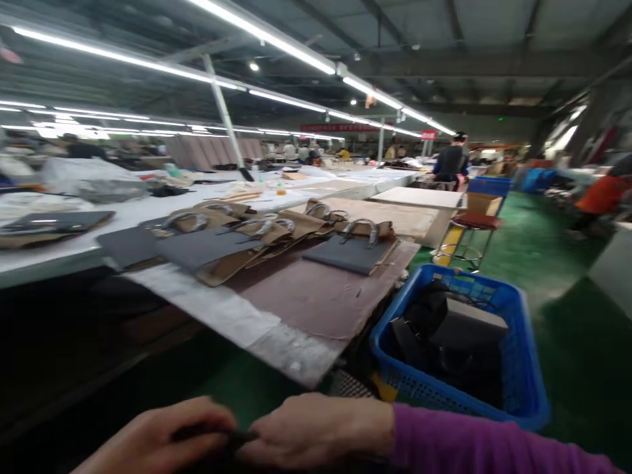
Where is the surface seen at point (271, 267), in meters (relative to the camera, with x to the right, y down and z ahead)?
(-0.123, 0.117, 0.654)

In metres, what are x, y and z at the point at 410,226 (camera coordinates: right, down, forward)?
(0.422, -0.060, 0.850)

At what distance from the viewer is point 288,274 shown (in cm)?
60.1

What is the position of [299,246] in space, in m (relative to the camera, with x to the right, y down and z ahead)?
(-0.050, 0.045, 0.757)

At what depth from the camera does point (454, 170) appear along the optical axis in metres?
2.392

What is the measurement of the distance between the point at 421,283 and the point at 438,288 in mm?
103

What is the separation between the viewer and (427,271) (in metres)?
1.068

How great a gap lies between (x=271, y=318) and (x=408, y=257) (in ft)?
1.455

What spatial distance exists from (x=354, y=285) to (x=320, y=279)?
0.096 meters

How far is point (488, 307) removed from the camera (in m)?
0.964

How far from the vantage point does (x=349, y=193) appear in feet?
5.961

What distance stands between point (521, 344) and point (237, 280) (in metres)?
1.023

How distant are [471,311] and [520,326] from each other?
245 millimetres

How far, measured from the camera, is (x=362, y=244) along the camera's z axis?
27.06 inches

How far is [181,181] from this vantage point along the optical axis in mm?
2031

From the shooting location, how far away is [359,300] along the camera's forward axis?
0.467m

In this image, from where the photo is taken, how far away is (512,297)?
80.8 centimetres
